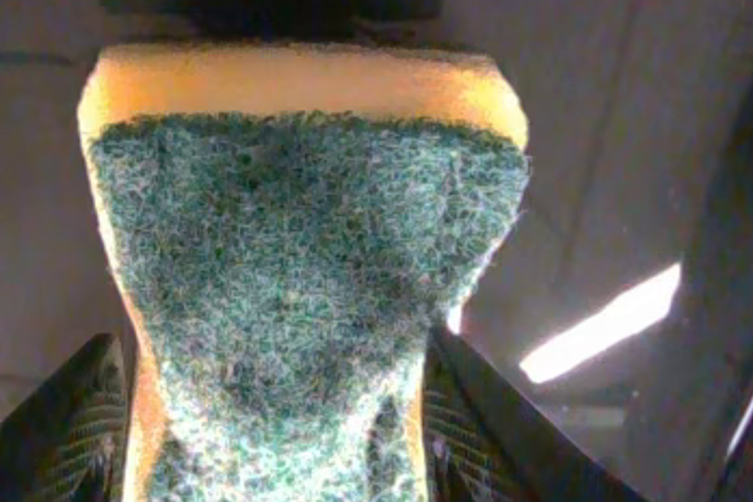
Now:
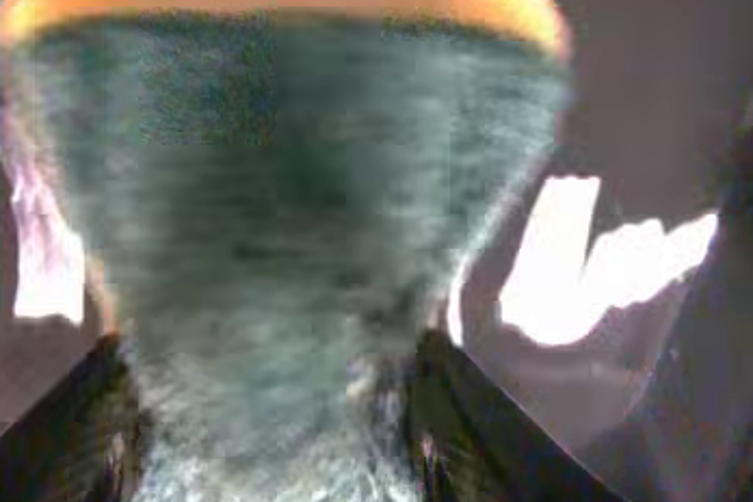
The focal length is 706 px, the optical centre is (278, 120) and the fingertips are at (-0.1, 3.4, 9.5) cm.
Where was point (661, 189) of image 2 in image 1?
[626, 244]
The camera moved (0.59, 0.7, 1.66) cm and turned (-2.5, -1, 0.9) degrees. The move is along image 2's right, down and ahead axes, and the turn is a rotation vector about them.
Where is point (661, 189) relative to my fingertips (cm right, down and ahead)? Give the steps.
In image 1: (626, 244)
Lens distortion: small
Without the rotation = (626, 244) rotated by (2.5, 1, -0.9) degrees = (641, 208)
Disparity in x = 641 - 661 = -20 px
Pixels from centre = 641 - 278 = 363 px
Depth = (focal length · move right - pixels from centre · move ahead) / disparity = (706 · 0.59 - 363 · 1.66) / (-20) = (416.54 - 602.58) / (-20) = -186.04 / (-20) = 9.3 cm
Right of the camera = (x - centre x) · depth / focal length = (661 - 278) · 9.3 / 706 = 5.0 cm
Down from the camera = (y - centre y) · depth / focal length = (189 - 120) · 9.3 / 706 = 0.9 cm
Offset = (right, down, depth) - fingertips = (5.0, 0.9, 9.3) - (-0.1, 3.4, 9.5) = (5.1, -2.5, -0.2) cm
Would closing now pinch that exact spot? no
